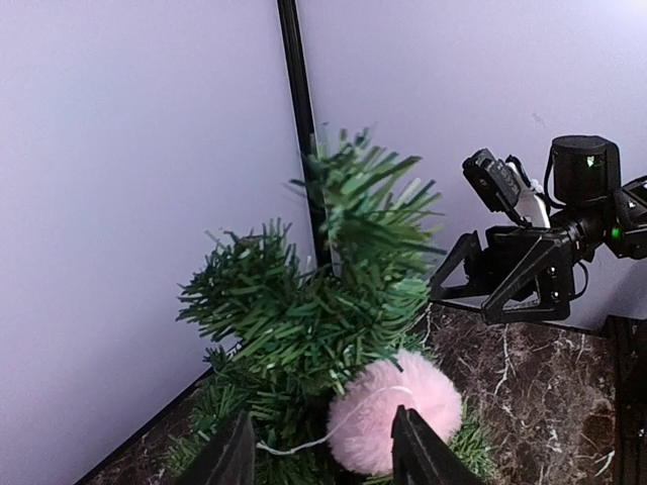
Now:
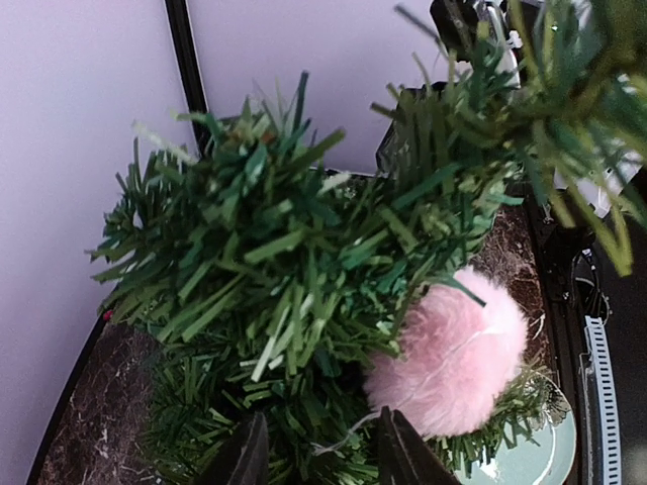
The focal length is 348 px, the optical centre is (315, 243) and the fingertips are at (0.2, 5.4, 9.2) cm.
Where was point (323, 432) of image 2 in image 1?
[289, 443]
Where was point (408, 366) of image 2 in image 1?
[345, 404]
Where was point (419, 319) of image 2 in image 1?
[360, 376]
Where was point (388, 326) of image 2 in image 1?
[341, 377]
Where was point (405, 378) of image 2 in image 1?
[341, 413]
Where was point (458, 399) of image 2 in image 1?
[370, 436]
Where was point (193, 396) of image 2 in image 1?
[225, 413]
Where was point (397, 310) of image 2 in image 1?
[349, 367]
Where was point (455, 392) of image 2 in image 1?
[368, 430]
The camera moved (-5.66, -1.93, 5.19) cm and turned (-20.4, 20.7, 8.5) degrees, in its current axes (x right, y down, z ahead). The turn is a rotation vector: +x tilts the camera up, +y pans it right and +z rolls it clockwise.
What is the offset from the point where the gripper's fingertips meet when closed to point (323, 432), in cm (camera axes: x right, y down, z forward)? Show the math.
In image 1: (289, 443)
Lens distortion: large, but it mostly cancels out here
Corrected for the turn = (289, 443) rotated by (20.4, -20.7, -8.5) degrees = (186, 320)
Parallax in x = 186 − 323 = -137 px
Pixels from centre = 186 − 315 = -129 px
Depth = (focal length × move right − pixels from centre × move ahead) ÷ parallax = (348 × (-5.66) − (-129) × 5.19) ÷ (-137) = (-1969.68 − (-669.51)) ÷ (-137) = -1300.17 ÷ (-137) = 9.5 cm
Right of the camera ≈ 0.3 cm
Down from the camera ≈ 5.7 cm
From the fingertips = (right, down, depth) − fingertips = (0.3, 5.7, 9.5) − (0.2, 5.4, 9.2) = (0.1, 0.3, 0.3) cm
Is that point where the fingertips would close? yes
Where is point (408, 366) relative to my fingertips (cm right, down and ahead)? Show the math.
In image 1: (345, 404)
Lens distortion: large, but it mostly cancels out here
Corrected for the turn = (345, 404) rotated by (20.4, -20.7, -8.5) degrees = (232, 275)
Parallax in x = 232 − 408 = -176 px
Pixels from centre = 232 − 315 = -83 px
Depth = (focal length × move right − pixels from centre × move ahead) ÷ parallax = (348 × (-5.66) − (-83) × 5.19) ÷ (-176) = (-1969.68 − (-430.77)) ÷ (-176) = -1538.91 ÷ (-176) = 8.7 cm
Right of the camera ≈ 2.5 cm
Down from the camera ≈ 3.3 cm
From the fingertips = (right, down, depth) − fingertips = (2.5, 3.3, 8.7) − (0.2, 5.4, 9.2) = (2.3, -2.1, -0.5) cm
Is that point where the fingertips would close? no
